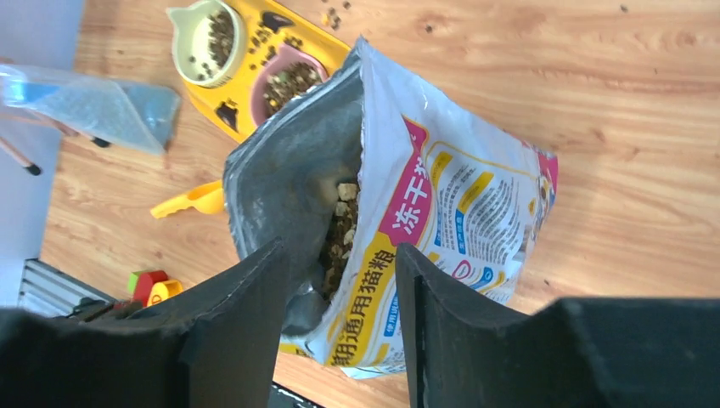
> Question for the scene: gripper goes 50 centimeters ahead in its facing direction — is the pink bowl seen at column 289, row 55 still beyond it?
no
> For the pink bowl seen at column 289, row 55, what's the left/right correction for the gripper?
89 millimeters left
